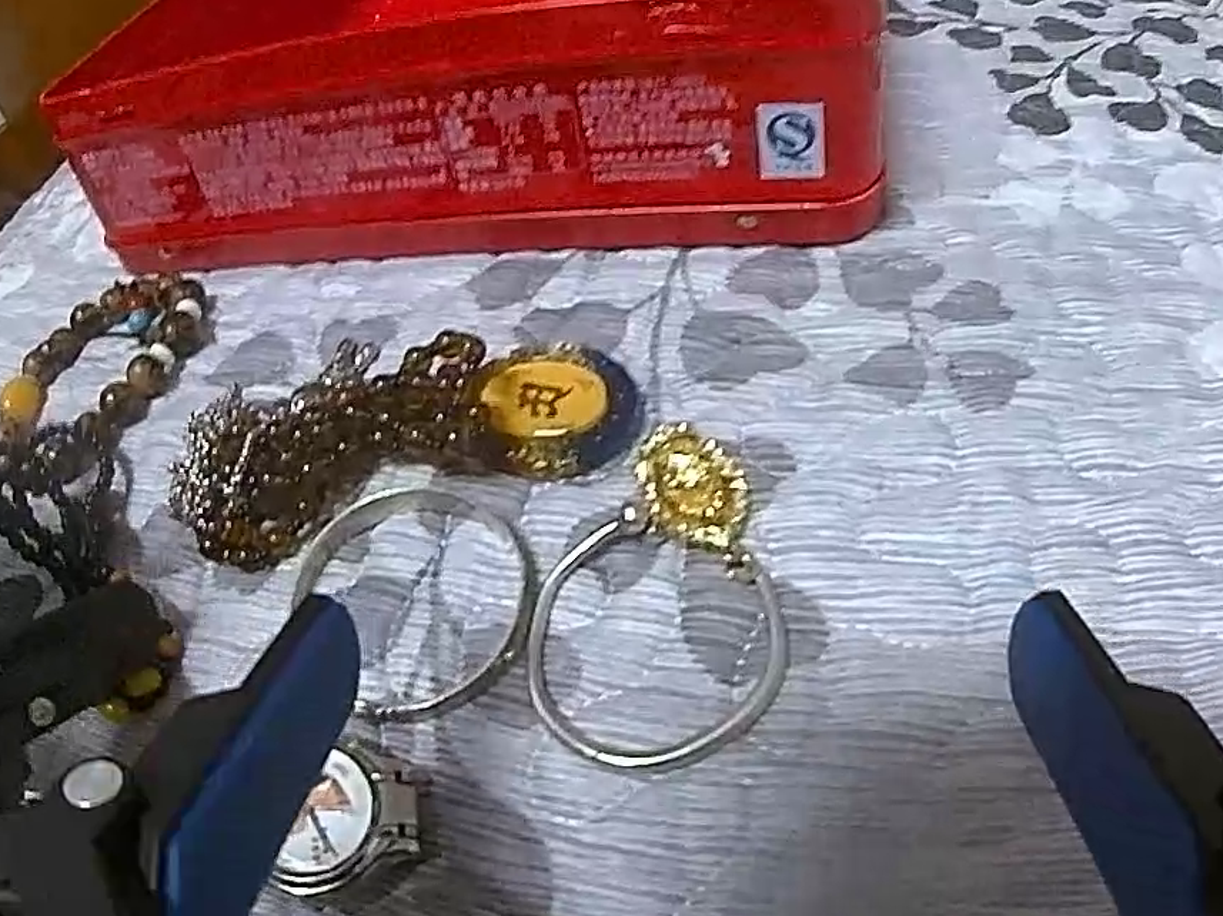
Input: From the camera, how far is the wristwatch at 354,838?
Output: 12 cm
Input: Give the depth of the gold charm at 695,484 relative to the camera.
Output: 16 cm
